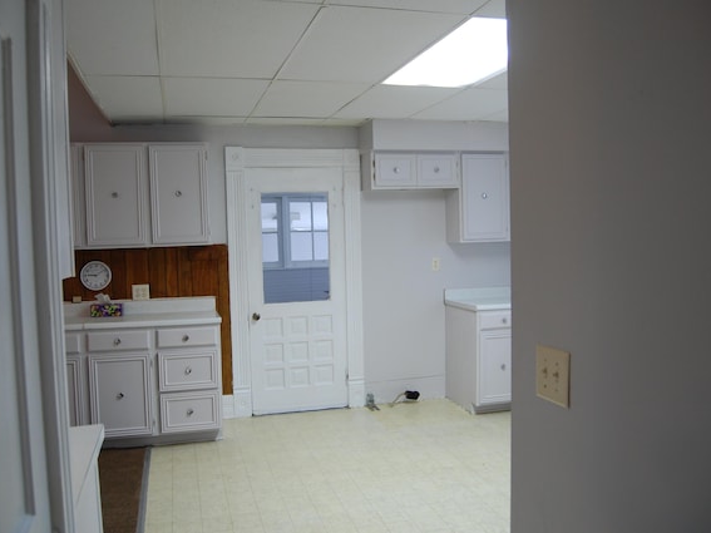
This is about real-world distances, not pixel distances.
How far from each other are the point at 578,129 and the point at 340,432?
12.4 feet

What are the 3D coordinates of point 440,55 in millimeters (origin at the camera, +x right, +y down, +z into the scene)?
(448, -1109, 3175)

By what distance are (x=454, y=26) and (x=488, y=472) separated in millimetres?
2625

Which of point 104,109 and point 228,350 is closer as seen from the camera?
point 104,109

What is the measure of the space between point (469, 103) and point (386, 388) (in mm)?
2540

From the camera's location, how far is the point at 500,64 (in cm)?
332

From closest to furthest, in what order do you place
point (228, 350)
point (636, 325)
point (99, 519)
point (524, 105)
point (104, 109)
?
point (636, 325), point (524, 105), point (99, 519), point (104, 109), point (228, 350)

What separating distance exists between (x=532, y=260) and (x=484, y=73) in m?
2.41

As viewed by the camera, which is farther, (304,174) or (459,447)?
(304,174)

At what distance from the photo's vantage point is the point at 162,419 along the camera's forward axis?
14.0 feet

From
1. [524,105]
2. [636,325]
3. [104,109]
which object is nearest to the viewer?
[636,325]

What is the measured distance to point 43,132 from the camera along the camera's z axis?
3.15 ft

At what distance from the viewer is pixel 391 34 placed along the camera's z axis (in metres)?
2.76

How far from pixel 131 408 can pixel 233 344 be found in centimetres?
100

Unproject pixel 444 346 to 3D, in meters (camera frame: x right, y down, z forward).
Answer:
(0.81, 0.73, 5.47)

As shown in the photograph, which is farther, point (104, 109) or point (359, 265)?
point (359, 265)

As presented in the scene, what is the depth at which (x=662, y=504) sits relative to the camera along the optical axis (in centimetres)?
102

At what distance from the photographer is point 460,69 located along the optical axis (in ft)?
11.3

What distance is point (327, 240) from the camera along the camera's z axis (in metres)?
5.16

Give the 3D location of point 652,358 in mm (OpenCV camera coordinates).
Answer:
(503, 155, 1029)

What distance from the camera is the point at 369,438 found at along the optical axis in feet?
14.6

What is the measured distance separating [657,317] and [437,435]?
366 centimetres

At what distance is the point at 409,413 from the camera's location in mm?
5046
